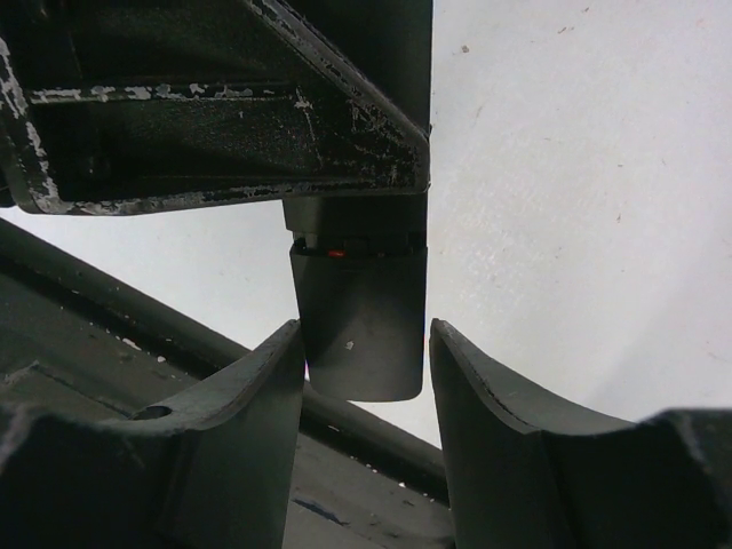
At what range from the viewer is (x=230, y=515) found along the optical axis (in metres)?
0.072

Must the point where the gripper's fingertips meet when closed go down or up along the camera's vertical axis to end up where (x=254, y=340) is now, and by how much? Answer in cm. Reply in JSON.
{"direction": "down", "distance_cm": 2.9}

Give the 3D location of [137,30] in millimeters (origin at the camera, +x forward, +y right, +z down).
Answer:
(89, -47, -50)

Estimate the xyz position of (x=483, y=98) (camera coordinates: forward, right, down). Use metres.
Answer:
(0.274, 0.069, -0.110)

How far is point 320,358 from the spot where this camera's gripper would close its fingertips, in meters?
0.018

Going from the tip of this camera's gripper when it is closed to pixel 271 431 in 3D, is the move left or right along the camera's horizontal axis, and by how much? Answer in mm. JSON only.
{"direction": "left", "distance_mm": 20}

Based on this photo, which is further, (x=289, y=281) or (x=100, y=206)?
(x=289, y=281)

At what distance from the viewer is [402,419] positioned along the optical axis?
13.34 inches

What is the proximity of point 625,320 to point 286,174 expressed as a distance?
285 millimetres

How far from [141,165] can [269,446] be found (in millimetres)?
69

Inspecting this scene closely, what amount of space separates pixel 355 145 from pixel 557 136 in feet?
0.724

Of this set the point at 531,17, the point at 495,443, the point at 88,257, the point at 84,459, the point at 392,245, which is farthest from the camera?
the point at 88,257

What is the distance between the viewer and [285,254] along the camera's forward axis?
0.310m

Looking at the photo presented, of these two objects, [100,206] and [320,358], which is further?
[320,358]

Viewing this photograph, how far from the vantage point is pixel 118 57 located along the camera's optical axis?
3.60 inches

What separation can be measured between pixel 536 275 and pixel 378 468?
0.193m

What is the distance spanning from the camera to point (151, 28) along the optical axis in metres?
0.089

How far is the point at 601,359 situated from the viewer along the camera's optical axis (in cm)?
31.4

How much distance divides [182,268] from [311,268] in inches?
8.85

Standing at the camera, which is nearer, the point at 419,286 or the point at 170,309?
the point at 419,286

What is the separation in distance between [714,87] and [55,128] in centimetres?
32.9

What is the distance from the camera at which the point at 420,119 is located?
0.108 meters

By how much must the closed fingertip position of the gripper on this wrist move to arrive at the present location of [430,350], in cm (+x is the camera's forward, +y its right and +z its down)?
(0.4, 2.2, 0.8)

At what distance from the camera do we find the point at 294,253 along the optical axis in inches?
5.06

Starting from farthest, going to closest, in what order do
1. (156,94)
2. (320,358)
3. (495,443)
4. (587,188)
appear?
(587,188)
(320,358)
(156,94)
(495,443)

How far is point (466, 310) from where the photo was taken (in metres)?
0.312

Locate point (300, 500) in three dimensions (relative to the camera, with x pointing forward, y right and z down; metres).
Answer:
(0.364, -0.058, 0.182)
